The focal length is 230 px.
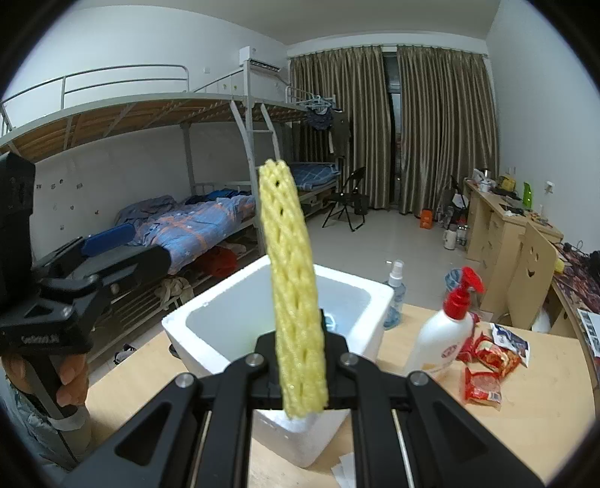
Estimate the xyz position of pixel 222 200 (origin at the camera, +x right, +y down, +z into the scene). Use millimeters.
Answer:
(-561, -398, 1555)

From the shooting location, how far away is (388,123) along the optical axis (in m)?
2.850

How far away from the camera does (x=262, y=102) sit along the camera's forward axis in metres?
1.680

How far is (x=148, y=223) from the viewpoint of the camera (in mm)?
1370

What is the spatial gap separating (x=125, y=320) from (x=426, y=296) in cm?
225.7

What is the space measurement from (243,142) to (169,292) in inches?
89.64

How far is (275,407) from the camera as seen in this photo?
2.60 inches

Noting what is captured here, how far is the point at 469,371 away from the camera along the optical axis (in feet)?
0.795

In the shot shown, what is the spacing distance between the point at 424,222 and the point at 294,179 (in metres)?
1.867

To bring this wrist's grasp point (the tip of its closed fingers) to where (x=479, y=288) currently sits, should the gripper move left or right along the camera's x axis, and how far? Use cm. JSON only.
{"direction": "right", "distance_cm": 15.7}

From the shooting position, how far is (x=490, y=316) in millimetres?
1208

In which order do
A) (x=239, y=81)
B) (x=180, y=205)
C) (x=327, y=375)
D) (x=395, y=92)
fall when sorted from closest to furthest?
(x=327, y=375)
(x=180, y=205)
(x=239, y=81)
(x=395, y=92)

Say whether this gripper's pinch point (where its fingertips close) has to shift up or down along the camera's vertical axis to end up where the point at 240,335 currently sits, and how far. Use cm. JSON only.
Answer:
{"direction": "down", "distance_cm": 6.5}

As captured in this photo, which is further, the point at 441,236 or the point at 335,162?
the point at 335,162

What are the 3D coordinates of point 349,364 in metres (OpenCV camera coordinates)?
(0.017, 0.039, 0.074)

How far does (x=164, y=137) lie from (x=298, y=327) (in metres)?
2.595

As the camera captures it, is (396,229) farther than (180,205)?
Yes

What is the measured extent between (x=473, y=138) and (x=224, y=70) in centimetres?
349.7

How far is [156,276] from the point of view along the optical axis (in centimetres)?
11.0

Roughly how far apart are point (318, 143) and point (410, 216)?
6.220ft

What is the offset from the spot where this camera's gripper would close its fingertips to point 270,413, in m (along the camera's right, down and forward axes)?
(-0.020, 0.061, -0.012)

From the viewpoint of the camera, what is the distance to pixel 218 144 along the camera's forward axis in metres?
2.484

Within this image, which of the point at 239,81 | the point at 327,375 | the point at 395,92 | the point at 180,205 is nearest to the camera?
the point at 327,375

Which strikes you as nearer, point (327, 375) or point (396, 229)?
point (327, 375)

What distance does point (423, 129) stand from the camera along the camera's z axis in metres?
2.542

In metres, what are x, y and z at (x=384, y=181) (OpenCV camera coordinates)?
(1.302, -1.137, 3.254)

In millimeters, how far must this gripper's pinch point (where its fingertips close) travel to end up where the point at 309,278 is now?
61
